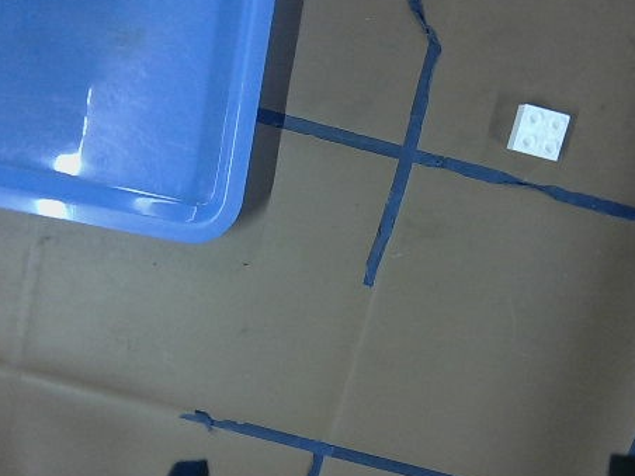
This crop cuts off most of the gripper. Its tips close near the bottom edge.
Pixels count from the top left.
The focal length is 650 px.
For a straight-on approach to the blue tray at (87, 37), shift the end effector 8 in to the left and 7 in up.
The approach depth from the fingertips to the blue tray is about 12 in.
